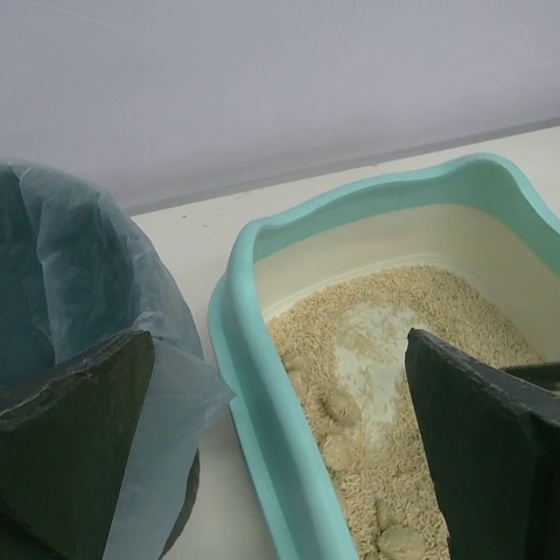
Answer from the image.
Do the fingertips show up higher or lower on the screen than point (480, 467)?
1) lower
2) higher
2

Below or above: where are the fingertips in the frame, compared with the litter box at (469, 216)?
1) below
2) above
1

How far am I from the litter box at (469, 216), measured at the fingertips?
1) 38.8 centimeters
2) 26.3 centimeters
1

